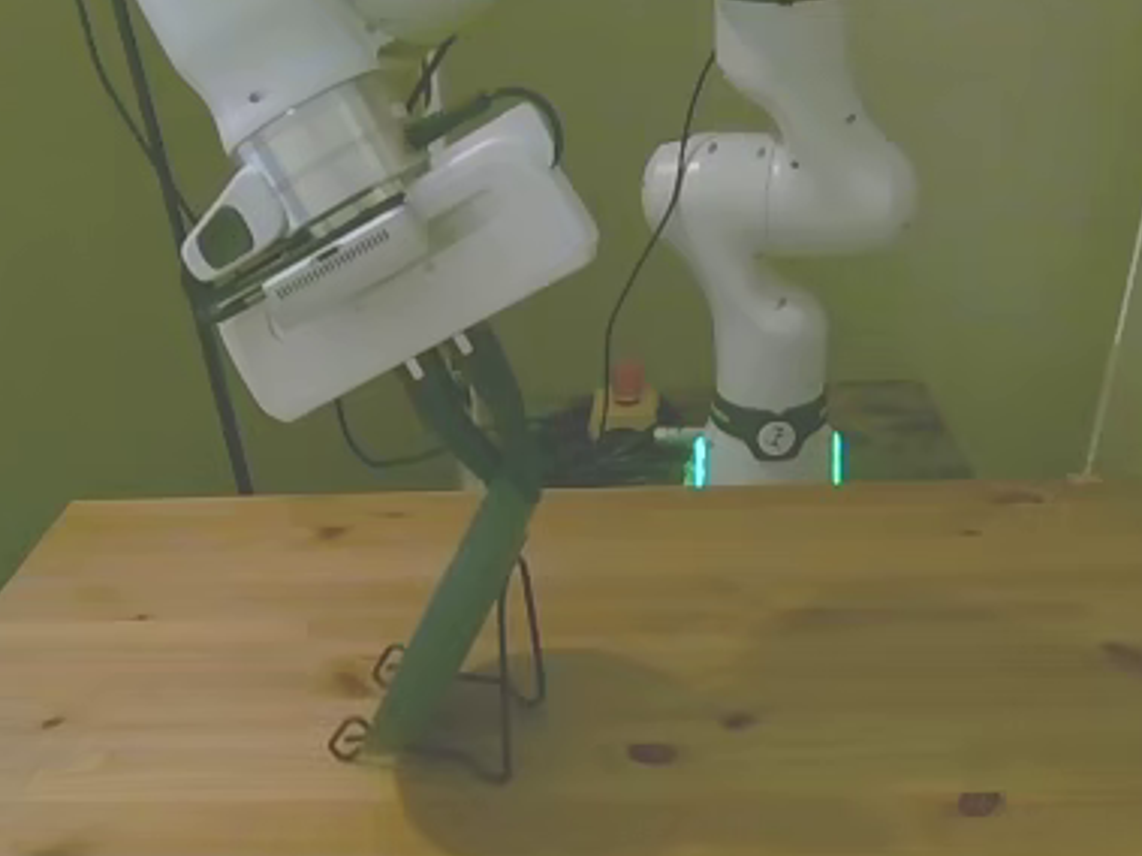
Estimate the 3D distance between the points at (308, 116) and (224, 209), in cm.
6.7
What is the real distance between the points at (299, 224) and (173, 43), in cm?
9.4
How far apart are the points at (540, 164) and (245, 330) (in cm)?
17.6
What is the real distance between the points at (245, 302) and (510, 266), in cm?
14.0
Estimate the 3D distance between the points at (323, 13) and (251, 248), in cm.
11.3
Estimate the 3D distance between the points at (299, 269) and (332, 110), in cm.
8.2
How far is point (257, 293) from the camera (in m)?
0.593
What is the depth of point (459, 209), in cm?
56.7
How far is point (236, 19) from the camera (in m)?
0.519
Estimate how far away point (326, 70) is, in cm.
53.5
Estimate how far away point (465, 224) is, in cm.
57.0
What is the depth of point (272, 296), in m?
0.597
